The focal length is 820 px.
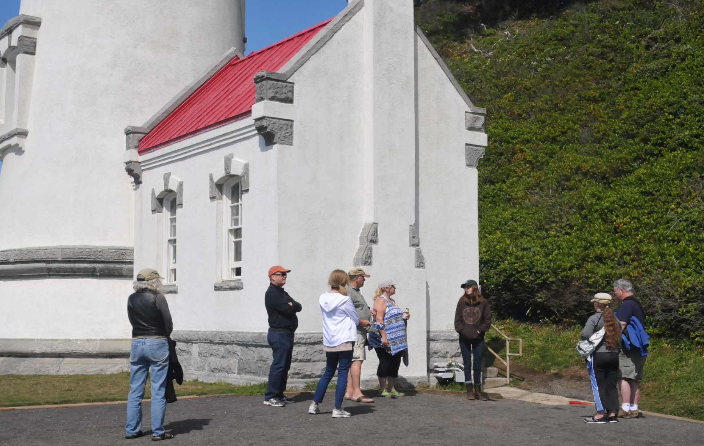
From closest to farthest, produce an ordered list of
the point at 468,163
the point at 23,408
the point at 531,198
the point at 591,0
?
1. the point at 23,408
2. the point at 468,163
3. the point at 531,198
4. the point at 591,0

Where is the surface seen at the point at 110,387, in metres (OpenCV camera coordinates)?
(-3.86, 2.62, 13.07)

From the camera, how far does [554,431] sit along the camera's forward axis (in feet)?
29.3

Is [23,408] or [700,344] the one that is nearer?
[23,408]

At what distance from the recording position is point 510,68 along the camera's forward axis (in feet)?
102

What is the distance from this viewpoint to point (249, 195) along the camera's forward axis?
12.6m

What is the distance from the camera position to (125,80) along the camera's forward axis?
54.0ft

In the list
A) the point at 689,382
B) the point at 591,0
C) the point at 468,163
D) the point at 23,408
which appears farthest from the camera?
the point at 591,0

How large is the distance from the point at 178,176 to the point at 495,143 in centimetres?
1320

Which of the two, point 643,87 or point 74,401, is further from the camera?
point 643,87

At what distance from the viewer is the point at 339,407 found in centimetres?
934

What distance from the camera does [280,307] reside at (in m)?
10.1

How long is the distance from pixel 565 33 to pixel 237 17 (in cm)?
1781

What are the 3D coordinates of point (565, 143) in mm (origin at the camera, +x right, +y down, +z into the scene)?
(6232, -2305, 24043)

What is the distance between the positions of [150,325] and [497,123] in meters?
20.0

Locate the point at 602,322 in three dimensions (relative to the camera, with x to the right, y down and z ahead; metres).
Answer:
(2.89, 1.14, 9.51)

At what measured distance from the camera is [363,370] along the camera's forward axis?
490 inches

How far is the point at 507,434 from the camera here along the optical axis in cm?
859

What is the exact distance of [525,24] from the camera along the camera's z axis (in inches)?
1420

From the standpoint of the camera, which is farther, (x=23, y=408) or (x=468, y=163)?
(x=468, y=163)

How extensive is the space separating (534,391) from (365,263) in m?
3.65

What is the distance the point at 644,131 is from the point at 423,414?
46.4ft

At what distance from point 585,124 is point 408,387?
14336mm
